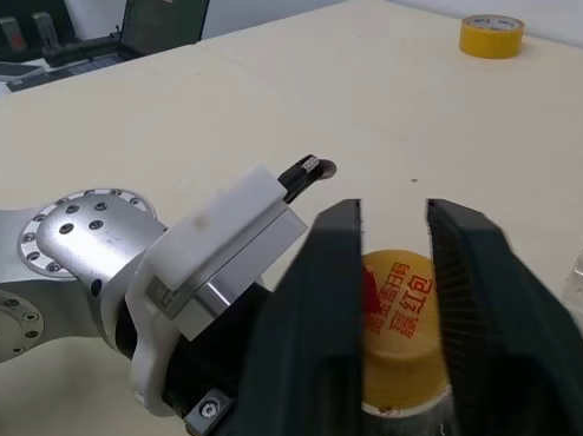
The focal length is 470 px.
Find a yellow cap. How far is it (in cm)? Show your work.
Position in the image: (405, 370)
Edges: (405, 251), (405, 408)
Size in the image = 408 - 251 = 157 px
Physical size ≈ 3.3 cm
Depth = focal length * physical size / size in the image = 470 * 3.3 / 157 = 9.9 cm
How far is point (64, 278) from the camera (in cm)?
18.6
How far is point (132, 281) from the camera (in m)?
0.15
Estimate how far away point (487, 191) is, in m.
0.40
